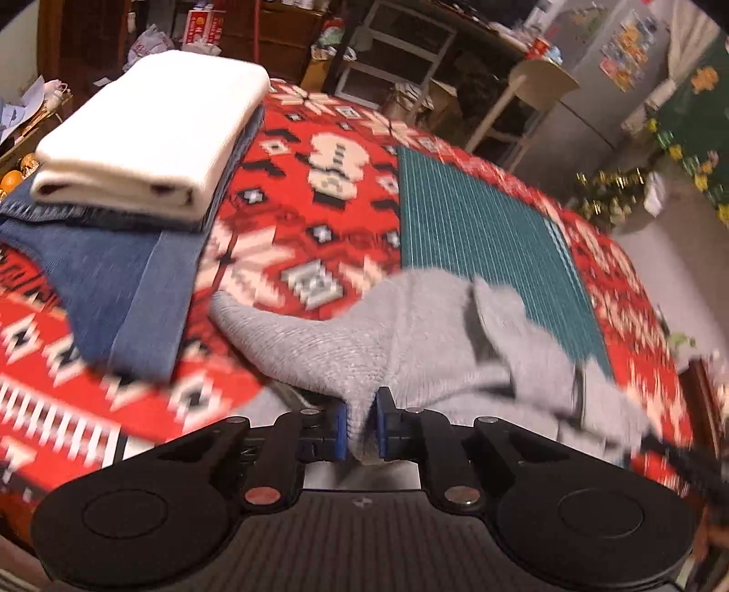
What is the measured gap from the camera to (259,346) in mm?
167

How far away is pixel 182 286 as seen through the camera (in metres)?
0.173

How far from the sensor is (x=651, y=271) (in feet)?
3.702

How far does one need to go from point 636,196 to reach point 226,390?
1.810 metres

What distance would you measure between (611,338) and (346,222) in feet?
1.260

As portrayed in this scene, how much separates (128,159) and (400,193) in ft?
0.875

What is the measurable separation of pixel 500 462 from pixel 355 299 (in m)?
0.185

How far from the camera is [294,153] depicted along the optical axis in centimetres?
31.8

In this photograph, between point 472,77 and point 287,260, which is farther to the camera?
point 472,77

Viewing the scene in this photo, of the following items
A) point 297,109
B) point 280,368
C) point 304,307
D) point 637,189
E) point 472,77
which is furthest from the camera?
point 637,189

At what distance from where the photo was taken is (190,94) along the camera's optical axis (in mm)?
196

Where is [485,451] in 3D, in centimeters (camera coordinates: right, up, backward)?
(3.3, -3.6, -8.2)

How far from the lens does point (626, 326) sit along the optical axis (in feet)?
1.384

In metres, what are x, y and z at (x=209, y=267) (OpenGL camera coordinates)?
(-0.105, 0.034, -0.212)

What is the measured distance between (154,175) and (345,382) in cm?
15.9

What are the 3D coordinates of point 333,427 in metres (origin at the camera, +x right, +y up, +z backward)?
(-0.010, -0.035, -0.104)

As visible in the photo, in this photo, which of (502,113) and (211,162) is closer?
(211,162)

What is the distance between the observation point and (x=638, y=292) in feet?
1.732

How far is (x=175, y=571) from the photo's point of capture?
1.39 inches

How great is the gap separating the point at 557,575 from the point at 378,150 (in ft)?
1.409

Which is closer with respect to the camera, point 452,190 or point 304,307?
point 304,307

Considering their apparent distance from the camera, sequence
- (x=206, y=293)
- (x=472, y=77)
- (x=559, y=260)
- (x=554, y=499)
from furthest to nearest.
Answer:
1. (x=472, y=77)
2. (x=559, y=260)
3. (x=206, y=293)
4. (x=554, y=499)

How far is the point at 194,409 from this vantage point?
164 mm
